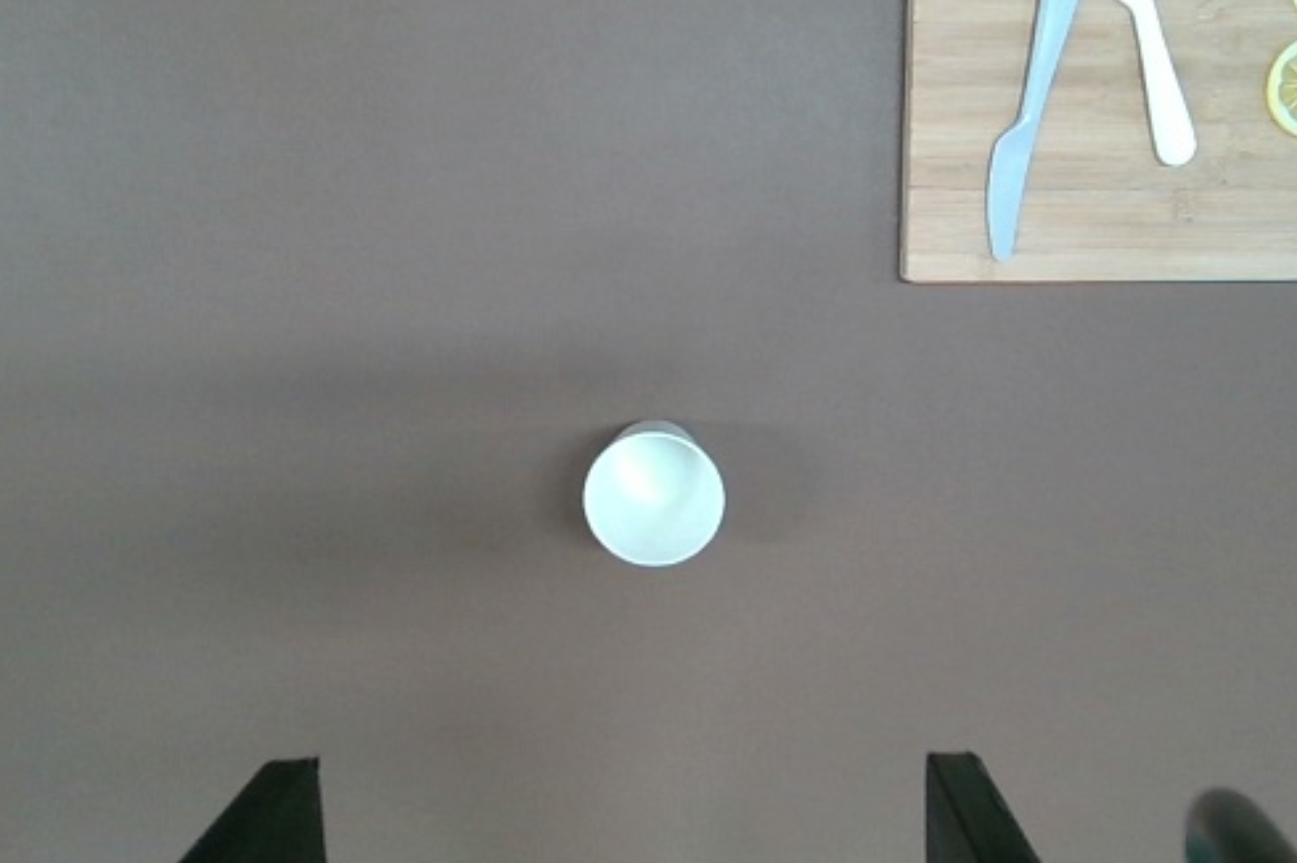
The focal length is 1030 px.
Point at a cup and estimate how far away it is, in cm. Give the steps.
Position in the image: (652, 485)
Opposite edges: (604, 448), (704, 547)
Size in pixels = √((704 − 604)² + (547 − 448)²) = 141 px
Real size ≈ 7.7 cm
Depth = focal length × real size / size in pixels = 1030 × 7.7 / 141 = 56.2 cm
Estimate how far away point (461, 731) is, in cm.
67.0
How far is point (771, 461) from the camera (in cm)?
64.4
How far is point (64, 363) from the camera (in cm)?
61.7
